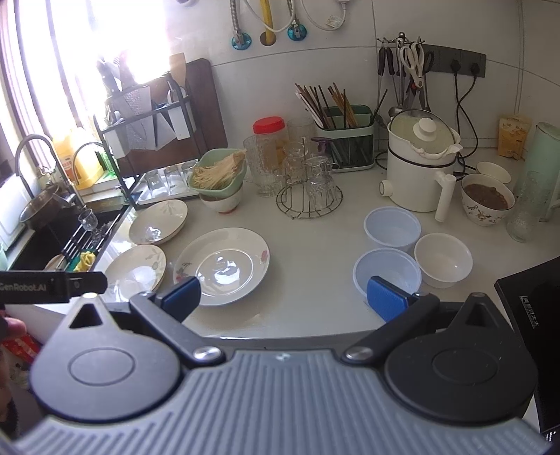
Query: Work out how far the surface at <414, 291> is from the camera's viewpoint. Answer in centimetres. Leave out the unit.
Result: 36.7
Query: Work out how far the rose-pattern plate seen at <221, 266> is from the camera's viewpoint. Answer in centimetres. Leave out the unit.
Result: 51.9
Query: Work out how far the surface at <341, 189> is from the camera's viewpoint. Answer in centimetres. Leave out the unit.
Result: 67.9
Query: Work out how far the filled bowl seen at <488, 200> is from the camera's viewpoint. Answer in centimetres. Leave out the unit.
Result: 48.1
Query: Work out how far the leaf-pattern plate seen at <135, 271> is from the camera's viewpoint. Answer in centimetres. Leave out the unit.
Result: 53.9
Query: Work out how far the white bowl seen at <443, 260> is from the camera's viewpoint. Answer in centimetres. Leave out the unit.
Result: 44.3
